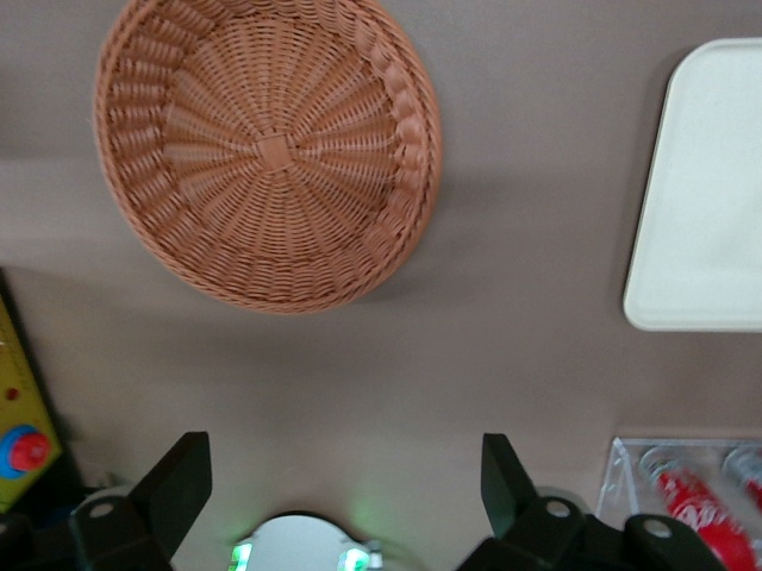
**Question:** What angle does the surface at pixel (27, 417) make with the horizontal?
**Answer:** 89 deg

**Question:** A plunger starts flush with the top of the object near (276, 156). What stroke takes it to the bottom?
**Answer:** 4.8cm

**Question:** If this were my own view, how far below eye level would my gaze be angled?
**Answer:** 66 deg

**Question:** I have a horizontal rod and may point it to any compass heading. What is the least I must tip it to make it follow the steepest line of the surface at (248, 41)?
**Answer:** 1 deg

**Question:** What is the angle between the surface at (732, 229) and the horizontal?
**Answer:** 0 deg

